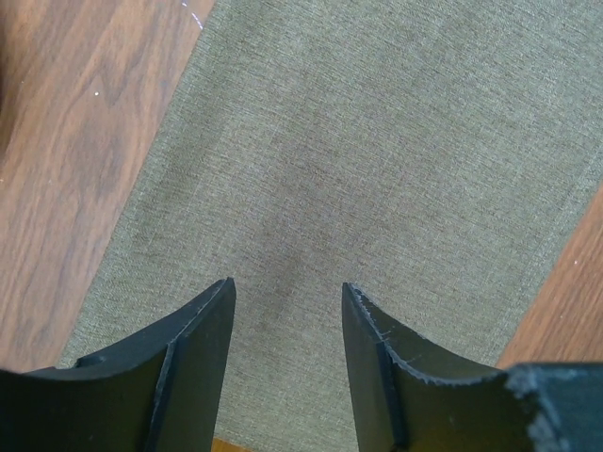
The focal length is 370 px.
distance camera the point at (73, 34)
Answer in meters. I'd say 0.190 meters.
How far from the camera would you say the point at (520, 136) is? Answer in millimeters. 207 millimeters from the camera.
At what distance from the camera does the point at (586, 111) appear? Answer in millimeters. It's roughly 208 millimeters from the lens.
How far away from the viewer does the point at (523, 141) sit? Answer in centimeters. That's 20.8 centimeters.
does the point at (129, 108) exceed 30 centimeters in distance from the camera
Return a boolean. false
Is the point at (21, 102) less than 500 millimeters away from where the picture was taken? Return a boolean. true
